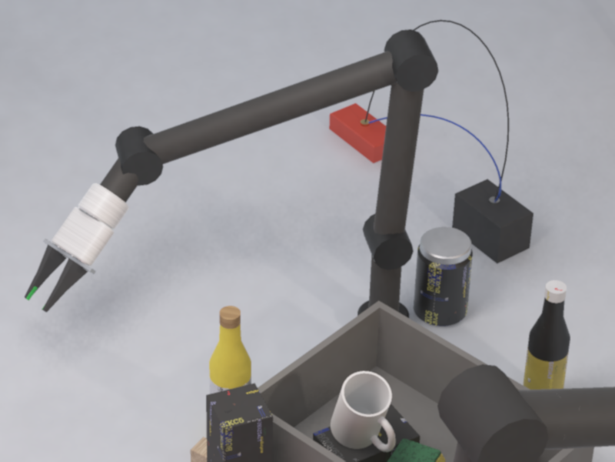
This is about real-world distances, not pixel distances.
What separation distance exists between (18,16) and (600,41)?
1117 millimetres

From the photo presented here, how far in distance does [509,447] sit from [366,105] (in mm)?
1537

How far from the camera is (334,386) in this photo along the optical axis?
290.6 cm

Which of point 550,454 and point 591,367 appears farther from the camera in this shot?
point 591,367

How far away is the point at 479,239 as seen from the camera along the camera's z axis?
320.1 cm

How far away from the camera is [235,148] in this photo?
3.42 m

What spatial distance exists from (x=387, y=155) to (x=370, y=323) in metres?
0.26

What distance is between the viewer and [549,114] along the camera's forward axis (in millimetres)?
3529

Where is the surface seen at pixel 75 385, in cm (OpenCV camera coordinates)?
(-34.9, 23.2, 293.5)

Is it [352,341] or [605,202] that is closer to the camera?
[352,341]

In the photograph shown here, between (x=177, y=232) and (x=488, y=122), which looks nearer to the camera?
(x=177, y=232)

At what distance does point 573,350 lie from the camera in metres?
3.02

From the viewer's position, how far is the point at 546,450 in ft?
9.16

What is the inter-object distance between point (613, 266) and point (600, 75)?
567 mm

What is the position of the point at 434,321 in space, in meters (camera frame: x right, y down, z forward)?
(0.199, 0.141, 3.048)

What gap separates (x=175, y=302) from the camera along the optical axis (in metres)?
3.09

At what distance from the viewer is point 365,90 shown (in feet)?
9.05
